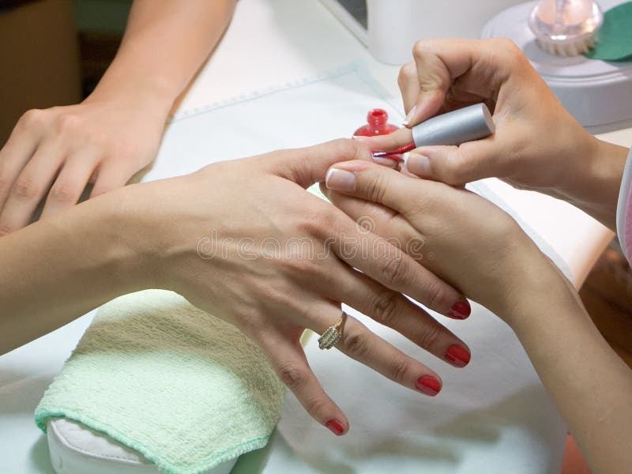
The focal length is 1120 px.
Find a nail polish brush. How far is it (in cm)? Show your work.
Position in the image: (447, 130)
Opposite edges: (373, 154), (490, 116)
Size in pixels = √((490 - 373)² + (154 - 116)²) = 123 px
Real size ≈ 5.9 cm
Distance = focal length · real size / size in pixels = 1120 · 5.9 / 123 = 53.7 cm
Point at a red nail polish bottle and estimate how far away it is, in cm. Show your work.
Position in the image: (376, 124)
Opposite edges: (353, 133), (388, 119)
Size in pixels = √((388 - 353)² + (133 - 119)²) = 38 px
Real size ≈ 2.1 cm
Distance = focal length · real size / size in pixels = 1120 · 2.1 / 38 = 61.9 cm
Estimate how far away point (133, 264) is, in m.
0.54
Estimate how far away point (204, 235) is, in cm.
53.5
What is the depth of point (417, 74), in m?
0.58
